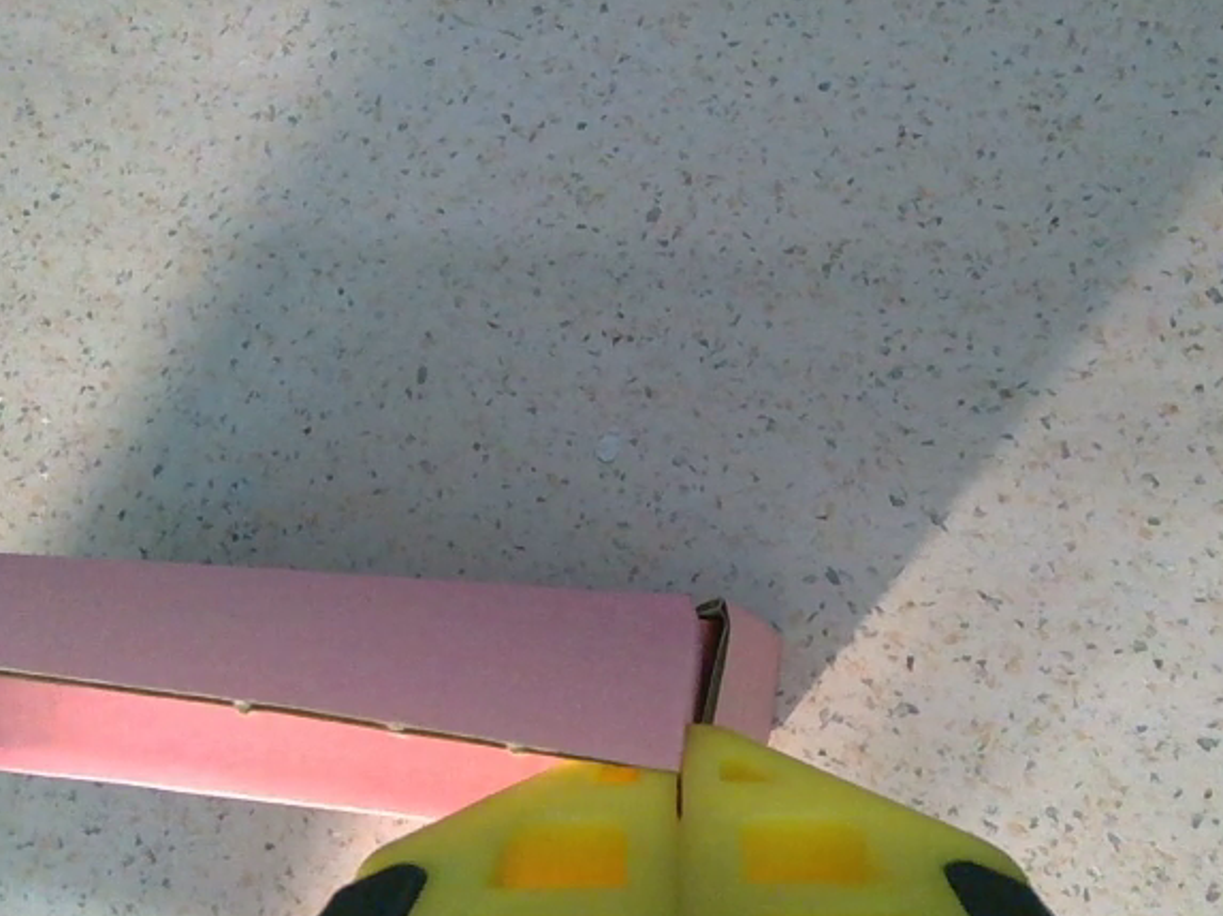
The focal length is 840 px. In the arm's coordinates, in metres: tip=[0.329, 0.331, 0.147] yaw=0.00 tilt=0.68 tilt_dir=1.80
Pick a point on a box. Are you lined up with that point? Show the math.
Box: pixel (363, 692)
Spot straight below the gripper: (773, 695)
Gap right in the picture ~ -0.035 m
Gap up in the picture ~ 0.010 m
Picture right, in the arm's axes = (cos(yaw), sin(yaw)) = (cos(0.00), sin(0.00)) = (1.000, 0.000)
Picture up, in the arm's axes = (-sin(yaw), cos(yaw)) = (0.000, 1.000)
Move = gap right * picture right + gap up * picture up = -0.035 * (1.000, 0.000) + 0.010 * (0.000, 1.000) = (-0.035, 0.010) m
Target = tip + move = (0.329, 0.331) + (-0.035, 0.010) = (0.294, 0.341) m
Length of the move = sqrt((-0.035)**2 + 0.010**2) = 0.036 m
Lined up (within 0.02 m)? 0.036 >= 0.02, so no
